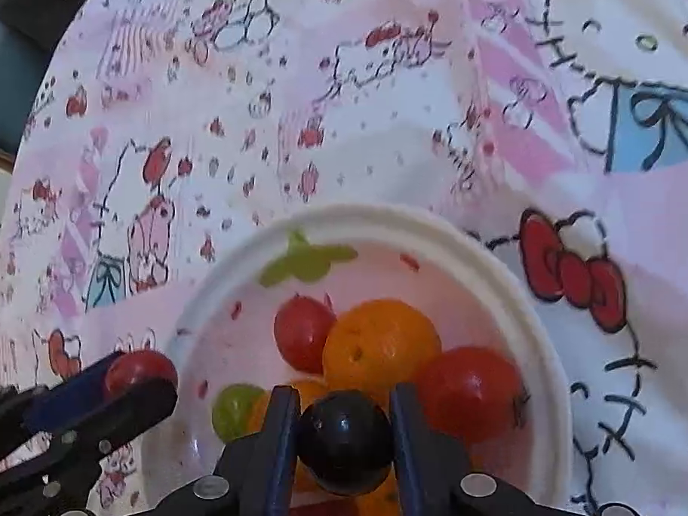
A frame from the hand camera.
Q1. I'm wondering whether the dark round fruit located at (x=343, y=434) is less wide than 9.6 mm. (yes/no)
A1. no

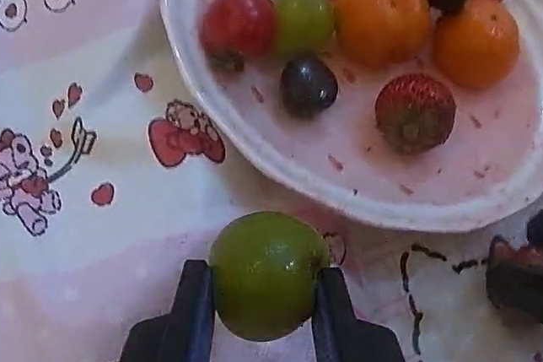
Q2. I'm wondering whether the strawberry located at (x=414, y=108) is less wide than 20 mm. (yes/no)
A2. no

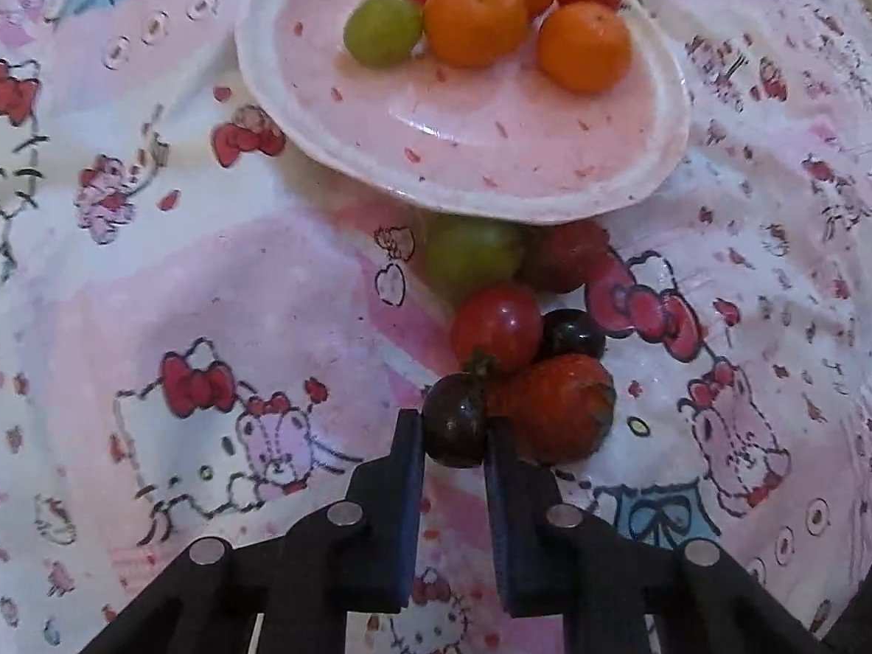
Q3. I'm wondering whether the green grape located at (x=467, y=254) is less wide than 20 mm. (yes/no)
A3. no

